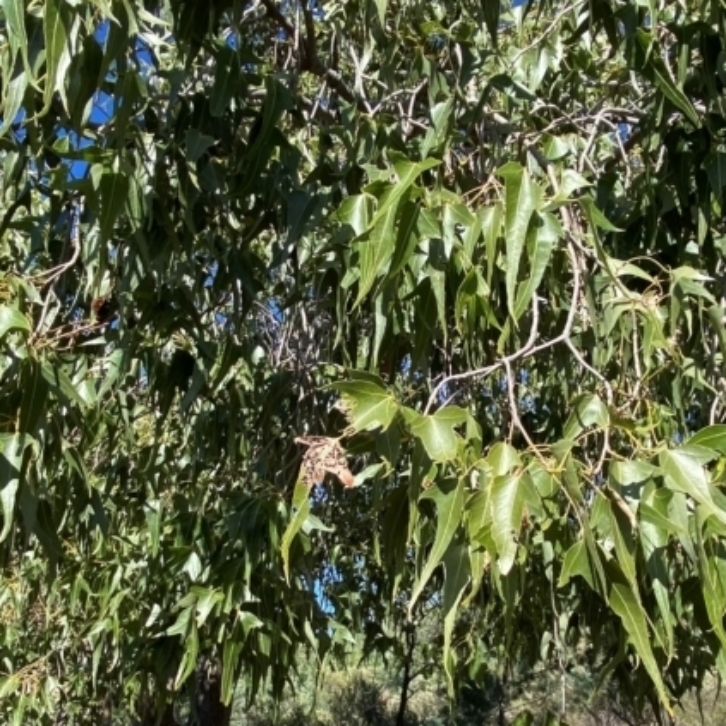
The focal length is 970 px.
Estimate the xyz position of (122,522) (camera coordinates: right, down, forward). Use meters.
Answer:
(-0.72, 0.48, 2.88)

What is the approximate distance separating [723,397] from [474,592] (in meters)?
0.68

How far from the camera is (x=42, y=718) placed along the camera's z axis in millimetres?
3816

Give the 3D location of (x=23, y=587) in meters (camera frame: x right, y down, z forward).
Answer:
(-1.24, 0.82, 3.49)

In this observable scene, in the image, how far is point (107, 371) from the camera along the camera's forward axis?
6.66 feet

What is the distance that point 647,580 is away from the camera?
3.66ft

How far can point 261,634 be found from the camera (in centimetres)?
194

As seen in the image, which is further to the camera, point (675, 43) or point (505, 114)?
point (505, 114)

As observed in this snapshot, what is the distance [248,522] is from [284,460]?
1.03ft

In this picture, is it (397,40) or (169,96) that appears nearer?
(169,96)

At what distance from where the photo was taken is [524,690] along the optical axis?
6.59 metres

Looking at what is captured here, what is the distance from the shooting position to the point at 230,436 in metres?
2.31

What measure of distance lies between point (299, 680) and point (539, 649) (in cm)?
64

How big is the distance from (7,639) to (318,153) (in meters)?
2.39

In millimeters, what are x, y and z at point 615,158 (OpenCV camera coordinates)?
(494, -395, 1963)

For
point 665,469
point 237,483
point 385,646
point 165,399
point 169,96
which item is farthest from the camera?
point 385,646

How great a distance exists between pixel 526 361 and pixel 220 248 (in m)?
0.61

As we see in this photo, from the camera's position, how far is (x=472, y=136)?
1993 mm

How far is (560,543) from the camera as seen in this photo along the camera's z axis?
3.79 ft

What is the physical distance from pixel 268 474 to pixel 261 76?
85cm

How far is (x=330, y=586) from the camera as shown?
9.22 feet

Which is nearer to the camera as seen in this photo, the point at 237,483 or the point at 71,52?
the point at 71,52

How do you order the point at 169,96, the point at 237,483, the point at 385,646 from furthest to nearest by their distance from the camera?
the point at 385,646 > the point at 237,483 > the point at 169,96
